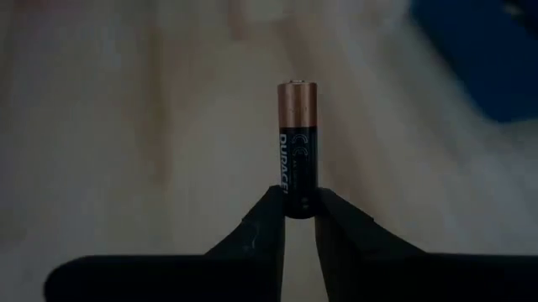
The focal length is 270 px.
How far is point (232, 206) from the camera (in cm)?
19.0
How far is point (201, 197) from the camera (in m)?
0.191
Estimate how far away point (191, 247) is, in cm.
17.5
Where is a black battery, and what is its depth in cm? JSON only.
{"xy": [296, 143], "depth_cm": 9.5}
